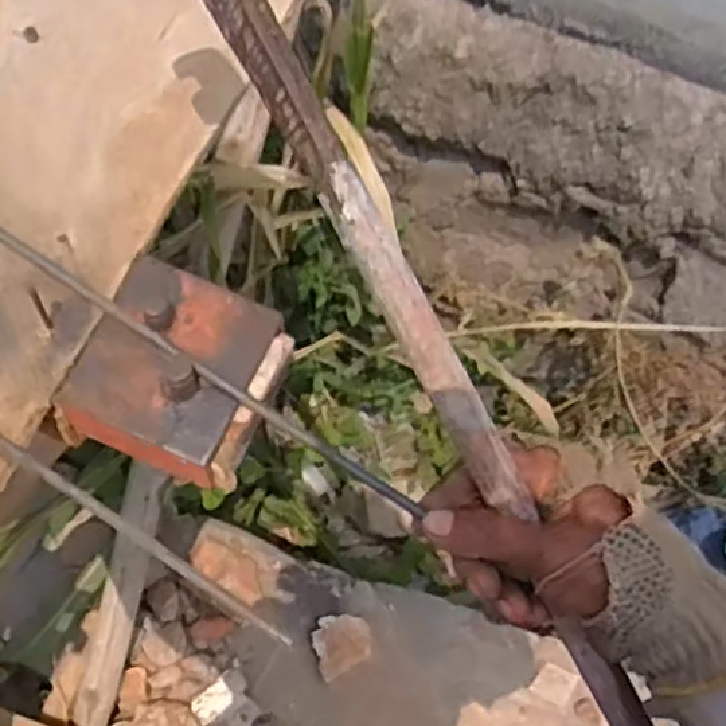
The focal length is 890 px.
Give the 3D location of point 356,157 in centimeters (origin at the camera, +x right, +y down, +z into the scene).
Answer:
(-1.2, -26.2, 123.3)

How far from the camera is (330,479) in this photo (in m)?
1.979

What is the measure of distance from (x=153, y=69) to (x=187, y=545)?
39.49 inches

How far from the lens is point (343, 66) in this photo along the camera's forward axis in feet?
4.273

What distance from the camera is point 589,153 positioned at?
144.3cm

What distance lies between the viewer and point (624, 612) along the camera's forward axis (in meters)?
0.398

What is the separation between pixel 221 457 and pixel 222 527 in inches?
40.00

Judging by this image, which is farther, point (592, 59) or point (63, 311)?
point (592, 59)

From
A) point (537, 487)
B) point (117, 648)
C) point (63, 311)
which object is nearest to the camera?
point (537, 487)

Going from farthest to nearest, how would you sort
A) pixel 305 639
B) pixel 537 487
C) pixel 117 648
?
pixel 305 639, pixel 117 648, pixel 537 487

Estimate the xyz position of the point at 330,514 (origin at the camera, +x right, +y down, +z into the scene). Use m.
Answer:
(-0.077, 0.347, 1.991)

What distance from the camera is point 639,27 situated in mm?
1337

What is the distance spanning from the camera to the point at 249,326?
500mm

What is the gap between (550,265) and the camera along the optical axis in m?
1.663

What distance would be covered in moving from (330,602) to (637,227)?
0.775 metres

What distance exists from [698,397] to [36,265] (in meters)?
1.418

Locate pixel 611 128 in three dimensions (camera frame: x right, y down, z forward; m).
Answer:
(0.358, -0.332, 1.412)

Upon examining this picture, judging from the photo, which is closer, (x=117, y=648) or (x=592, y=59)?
(x=117, y=648)

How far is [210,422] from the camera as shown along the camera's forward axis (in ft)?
1.555

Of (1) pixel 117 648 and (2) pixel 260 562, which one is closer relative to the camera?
(1) pixel 117 648

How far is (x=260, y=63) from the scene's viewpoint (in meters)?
0.401

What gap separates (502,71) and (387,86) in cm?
17.1

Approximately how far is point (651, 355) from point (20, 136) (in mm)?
1344
